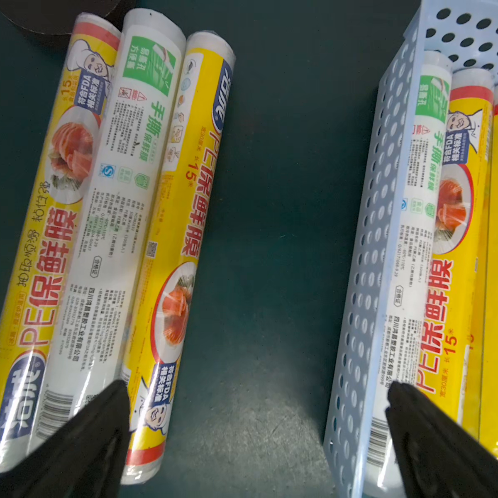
**Is the light-blue basket near (372, 259) less than 0.06 meters from the gripper's fingertips? True or false?**
False

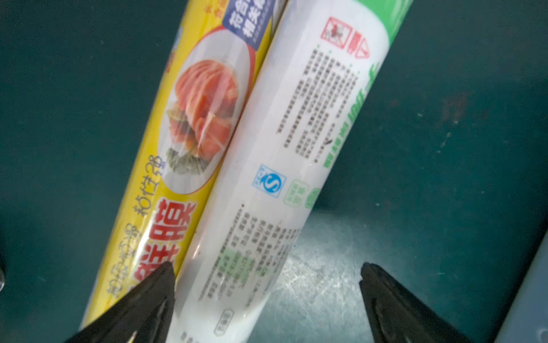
**Is the white green-printed wrap roll near (296, 134) less than 0.03 meters from the gripper's fingertips? True or false?**
False

